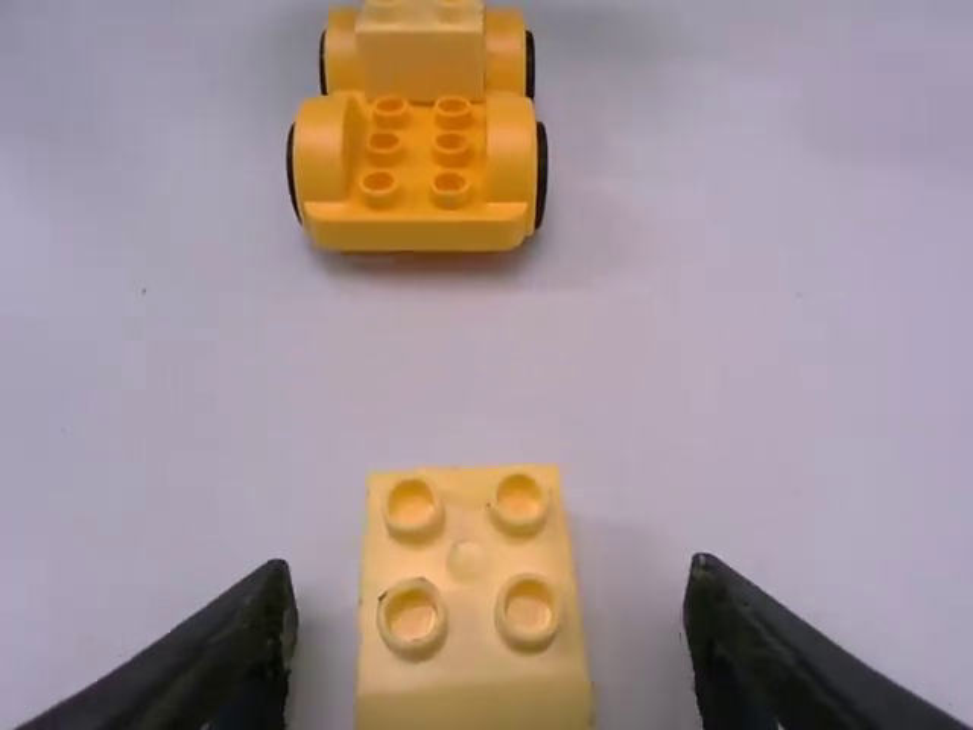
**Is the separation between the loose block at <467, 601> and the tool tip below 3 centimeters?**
Yes.

